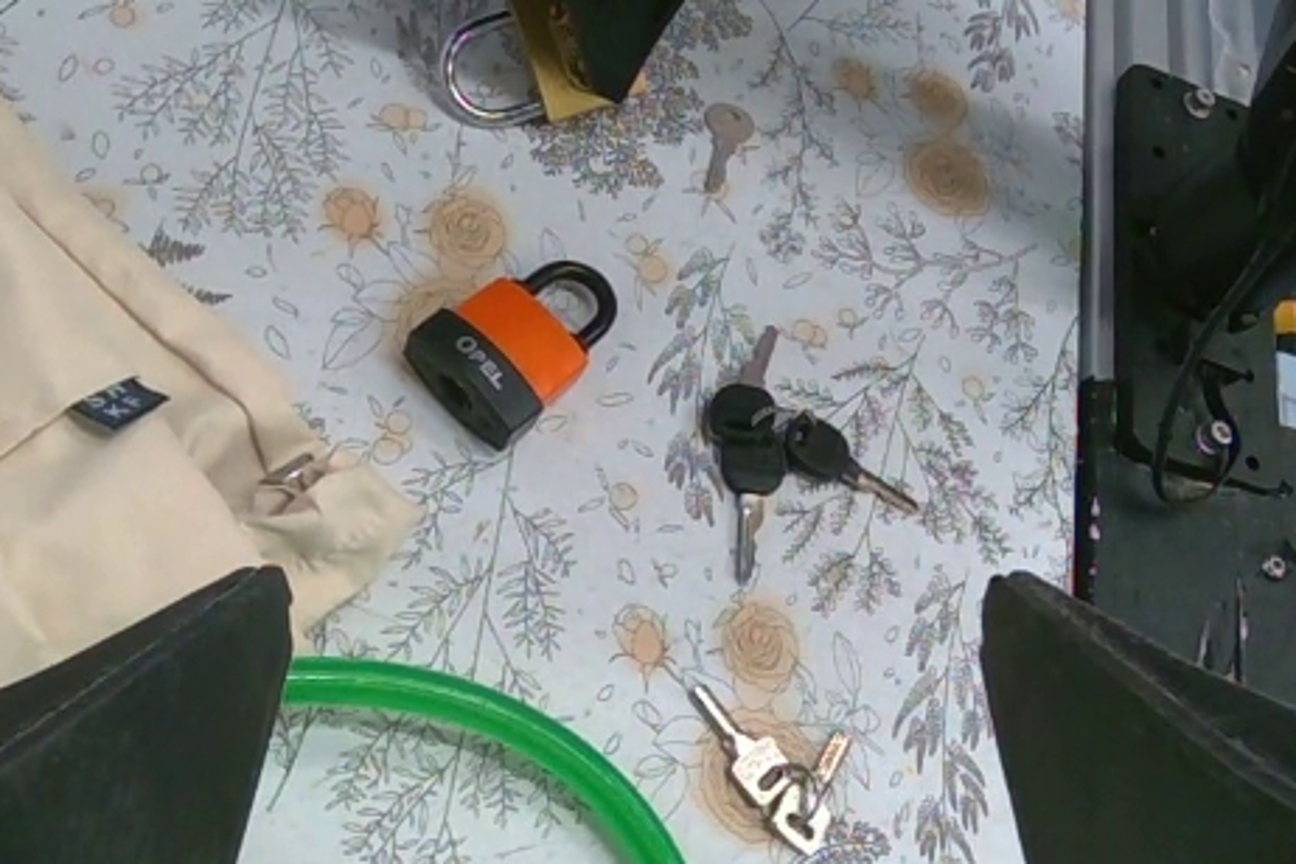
### If I'm looking through this camera, how far away is the small key at pixel (817, 447)? Roughly is fine.
42cm.

### What width must the gripper clear to close on the small padlock? Roughly is fine.
4cm.

### What's the depth of the small padlock in this frame? Roughly is fine.
38cm.

